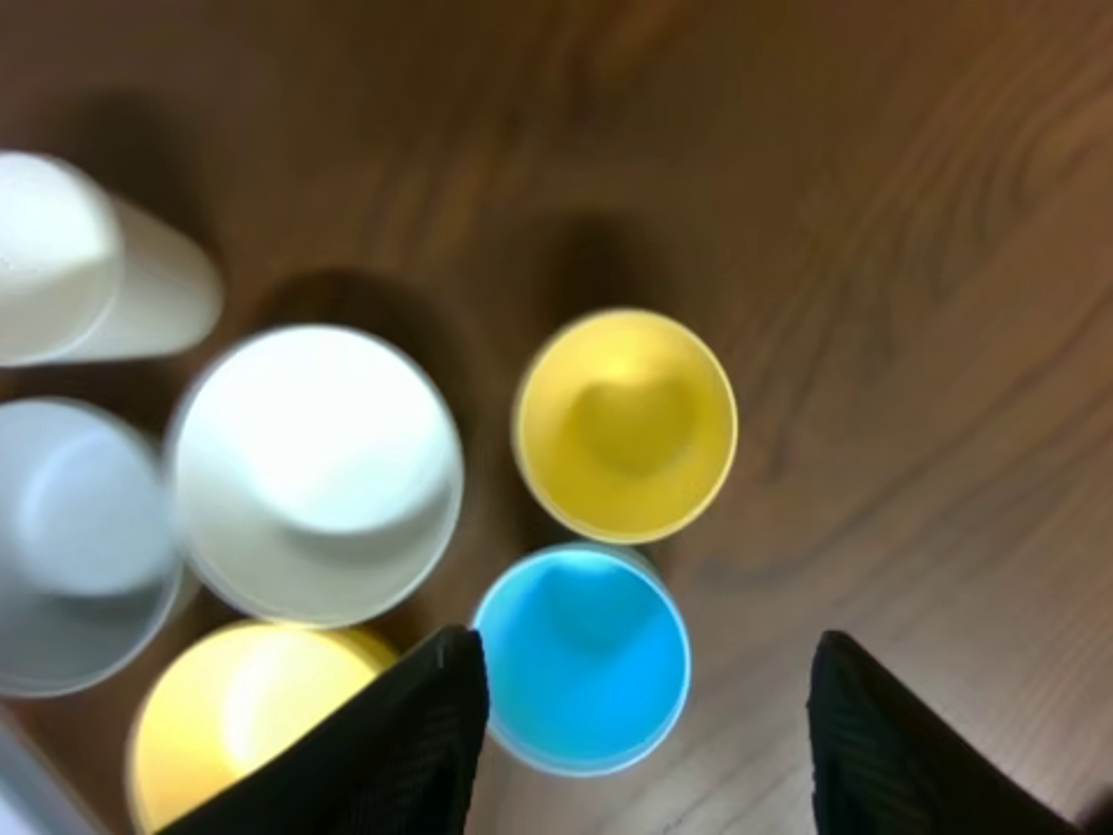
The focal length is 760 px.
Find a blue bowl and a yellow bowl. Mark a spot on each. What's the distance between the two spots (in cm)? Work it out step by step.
Blue bowl: pixel (580, 625), depth ≈ 33.7 cm
Yellow bowl: pixel (265, 676), depth ≈ 34.4 cm
Difference across the image ≈ 14.8 cm
Depth difference = 34.4 - 33.7 = 0.7 cm
Straight-line distance = sqrt(difference across the image^2 + depth difference^2) = sqrt(14.8^2 + 0.7^2) = 14.8 cm
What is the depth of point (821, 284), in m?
0.34
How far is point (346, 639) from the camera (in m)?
0.31
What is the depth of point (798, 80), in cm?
33.6
